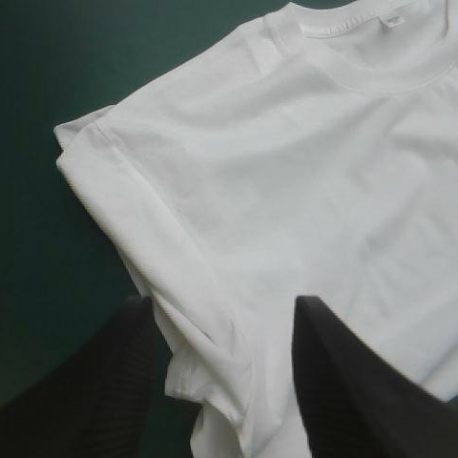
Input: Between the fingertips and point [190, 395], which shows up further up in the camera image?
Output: the fingertips
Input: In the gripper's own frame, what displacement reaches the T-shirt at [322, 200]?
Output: 7.3 cm right, then 4.6 cm down, then 21.9 cm forward
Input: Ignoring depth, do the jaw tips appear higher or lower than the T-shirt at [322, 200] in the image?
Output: lower
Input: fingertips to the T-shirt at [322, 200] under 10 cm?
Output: no
